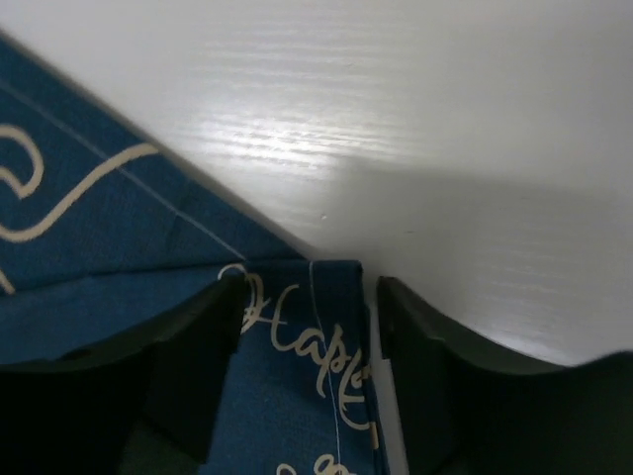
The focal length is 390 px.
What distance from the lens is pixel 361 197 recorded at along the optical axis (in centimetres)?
14.1

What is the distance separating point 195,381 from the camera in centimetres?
9.8

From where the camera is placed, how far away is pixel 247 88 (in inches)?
5.56

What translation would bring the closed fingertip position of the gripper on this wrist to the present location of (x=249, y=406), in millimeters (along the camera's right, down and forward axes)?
(-25, 50, 7)

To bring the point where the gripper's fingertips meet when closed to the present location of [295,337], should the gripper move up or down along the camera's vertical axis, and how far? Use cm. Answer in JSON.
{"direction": "down", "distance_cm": 2.0}

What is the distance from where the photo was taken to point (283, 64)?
13.5 cm

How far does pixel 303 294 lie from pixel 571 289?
0.09 m

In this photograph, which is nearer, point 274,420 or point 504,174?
point 504,174

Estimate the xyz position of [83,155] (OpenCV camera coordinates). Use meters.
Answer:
(-0.101, -0.033, 0.160)

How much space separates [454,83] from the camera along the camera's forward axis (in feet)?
0.40

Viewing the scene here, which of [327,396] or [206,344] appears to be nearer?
[206,344]

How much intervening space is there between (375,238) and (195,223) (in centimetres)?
6.9

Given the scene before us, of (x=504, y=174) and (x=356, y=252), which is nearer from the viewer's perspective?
(x=504, y=174)

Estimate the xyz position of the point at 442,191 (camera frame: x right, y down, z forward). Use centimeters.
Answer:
(4.0, -1.5, 13.3)

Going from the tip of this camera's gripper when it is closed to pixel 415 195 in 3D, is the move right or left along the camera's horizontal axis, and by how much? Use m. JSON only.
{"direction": "right", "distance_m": 0.037}

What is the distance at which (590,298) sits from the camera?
0.13m

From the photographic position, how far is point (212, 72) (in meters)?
0.14

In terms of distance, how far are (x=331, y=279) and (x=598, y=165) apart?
92 millimetres

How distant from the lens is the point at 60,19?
15.3cm

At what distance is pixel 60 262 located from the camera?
0.17 m

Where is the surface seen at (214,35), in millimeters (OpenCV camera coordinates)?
(-40, -72, 139)

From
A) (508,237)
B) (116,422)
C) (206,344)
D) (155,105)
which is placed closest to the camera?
(116,422)

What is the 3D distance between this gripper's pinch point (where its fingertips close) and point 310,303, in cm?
1.0

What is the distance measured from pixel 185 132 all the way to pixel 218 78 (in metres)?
0.03

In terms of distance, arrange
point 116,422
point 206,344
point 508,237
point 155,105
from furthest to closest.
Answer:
point 155,105, point 508,237, point 206,344, point 116,422

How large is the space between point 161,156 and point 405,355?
11.9 centimetres
